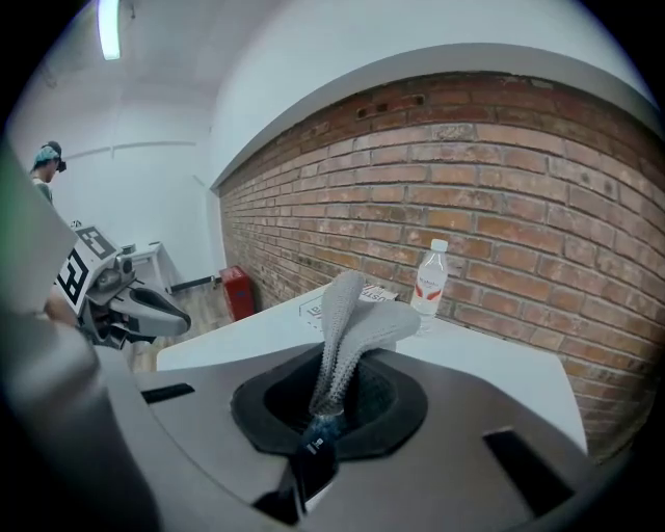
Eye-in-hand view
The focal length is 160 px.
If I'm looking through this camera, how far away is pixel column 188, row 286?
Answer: 76.4 in
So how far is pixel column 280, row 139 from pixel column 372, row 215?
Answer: 28.9 in
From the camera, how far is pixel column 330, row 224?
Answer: 23.7 in
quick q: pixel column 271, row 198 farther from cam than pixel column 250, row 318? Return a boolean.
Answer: true
